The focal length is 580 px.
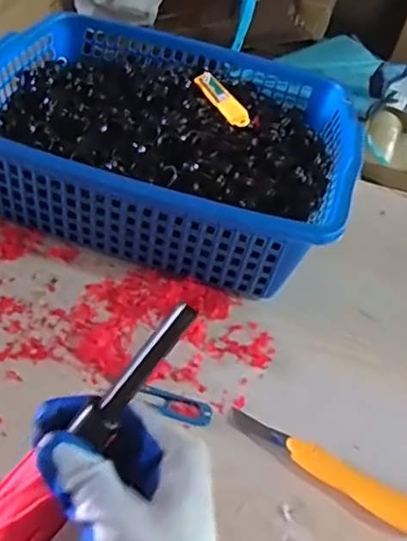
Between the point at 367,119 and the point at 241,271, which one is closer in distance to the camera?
the point at 241,271

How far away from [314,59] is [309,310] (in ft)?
3.451

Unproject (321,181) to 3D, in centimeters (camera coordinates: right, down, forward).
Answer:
(14.7, -11.5, 73.5)

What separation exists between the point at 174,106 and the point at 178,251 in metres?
0.193

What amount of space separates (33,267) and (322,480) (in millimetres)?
385

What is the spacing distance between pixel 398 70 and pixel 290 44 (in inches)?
18.54

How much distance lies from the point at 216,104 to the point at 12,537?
553mm

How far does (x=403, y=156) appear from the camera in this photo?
1.532 m

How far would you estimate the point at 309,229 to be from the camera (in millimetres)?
616

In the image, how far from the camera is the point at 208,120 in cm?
71.8

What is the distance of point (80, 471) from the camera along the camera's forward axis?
29.9 centimetres

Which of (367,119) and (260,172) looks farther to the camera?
(367,119)

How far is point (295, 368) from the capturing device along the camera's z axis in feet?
2.297

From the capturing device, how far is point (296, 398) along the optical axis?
678mm

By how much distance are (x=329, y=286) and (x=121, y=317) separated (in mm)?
279

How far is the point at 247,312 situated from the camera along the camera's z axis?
0.728 meters

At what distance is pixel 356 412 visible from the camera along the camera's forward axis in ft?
2.232

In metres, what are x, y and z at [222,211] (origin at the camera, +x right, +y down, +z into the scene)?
(0.020, -0.065, 0.617)

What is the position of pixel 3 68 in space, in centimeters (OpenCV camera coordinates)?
(-26.5, -26.7, 72.0)

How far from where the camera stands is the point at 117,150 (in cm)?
65.7
